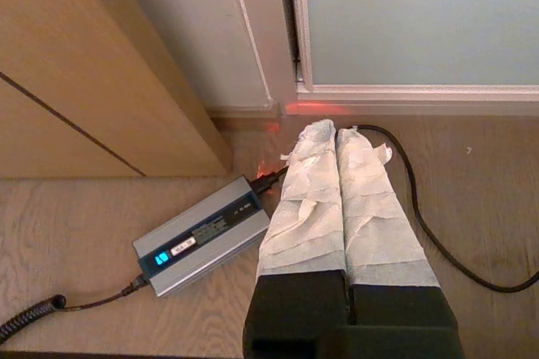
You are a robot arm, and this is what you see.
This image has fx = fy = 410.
> The small grey power box width? Answer in a sentence.
My estimate is 4.2 inches.
> How long is the small grey power box from one end to the other? Tell me briefly.
Best guess, 8.7 inches.
> I'd like the distance from the camera to the small grey power box. Tell me briefly.
Somewhere near 26.3 inches.
